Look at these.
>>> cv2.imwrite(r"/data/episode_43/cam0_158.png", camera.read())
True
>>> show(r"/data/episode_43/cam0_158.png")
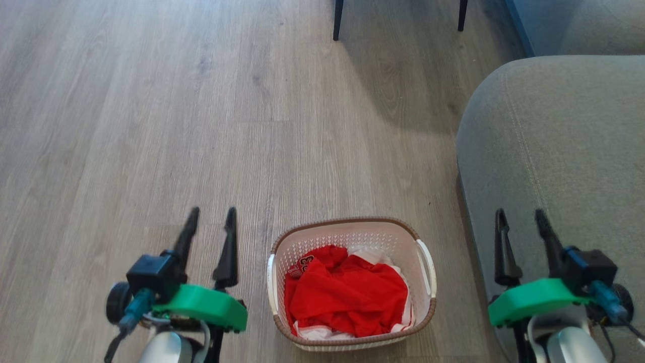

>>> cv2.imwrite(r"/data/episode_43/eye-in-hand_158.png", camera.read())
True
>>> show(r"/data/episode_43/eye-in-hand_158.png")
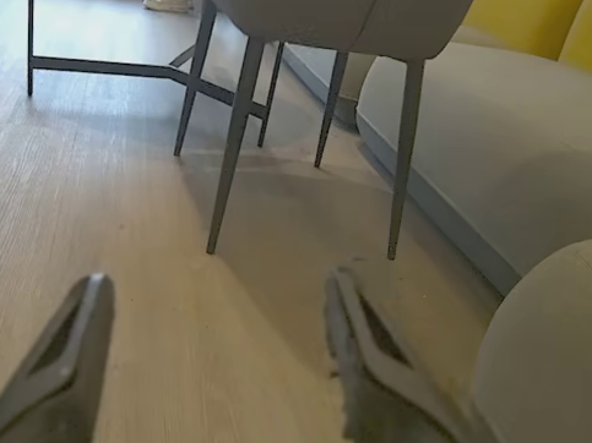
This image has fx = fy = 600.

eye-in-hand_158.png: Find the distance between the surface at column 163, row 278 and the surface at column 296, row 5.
517 millimeters

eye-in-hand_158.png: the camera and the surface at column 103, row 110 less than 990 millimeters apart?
no

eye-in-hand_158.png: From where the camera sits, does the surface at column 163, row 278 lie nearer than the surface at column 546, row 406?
no

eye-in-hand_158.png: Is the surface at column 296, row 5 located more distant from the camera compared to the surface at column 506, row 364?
yes

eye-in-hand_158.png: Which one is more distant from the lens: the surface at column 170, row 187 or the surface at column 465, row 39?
the surface at column 465, row 39

